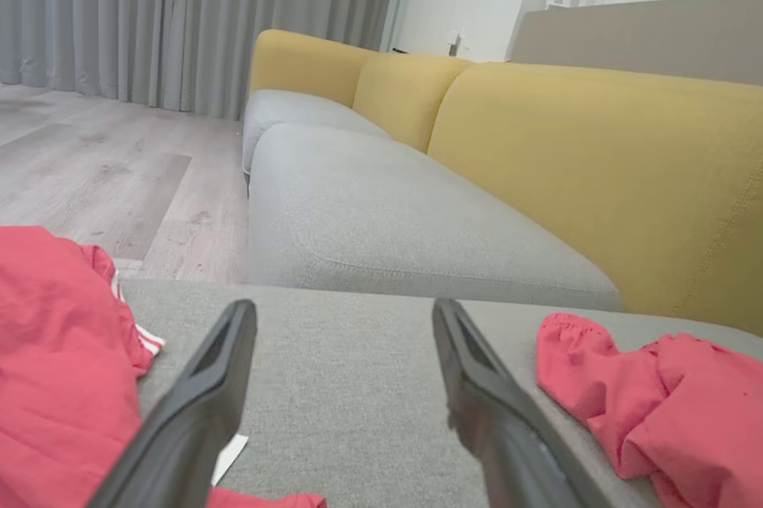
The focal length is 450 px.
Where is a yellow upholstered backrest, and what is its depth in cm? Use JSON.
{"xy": [699, 180], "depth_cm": 66.7}
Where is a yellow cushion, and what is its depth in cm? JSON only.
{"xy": [404, 80], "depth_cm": 189.3}
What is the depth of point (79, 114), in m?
2.542
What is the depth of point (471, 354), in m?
0.089
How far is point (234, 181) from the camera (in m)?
1.927
